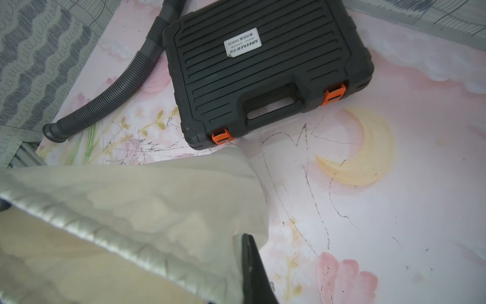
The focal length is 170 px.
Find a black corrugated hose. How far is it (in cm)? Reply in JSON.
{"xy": [127, 84], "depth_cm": 43.4}
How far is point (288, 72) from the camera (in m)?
0.311
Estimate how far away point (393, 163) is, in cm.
32.6
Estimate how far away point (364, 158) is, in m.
0.337
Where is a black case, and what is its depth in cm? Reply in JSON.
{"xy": [312, 57], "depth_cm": 30.6}
